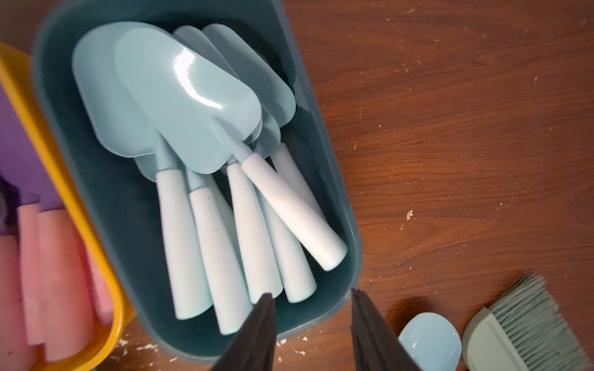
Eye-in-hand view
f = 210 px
To point the jaws dead-on at the yellow box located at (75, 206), how much should they move horizontally and vertically in the gripper frame?
=> Left by 15.5 centimetres, up by 1.3 centimetres.
In the direction the fingers point, how far is the yellow box ahead of the jaws?
=> 5.7 centimetres.
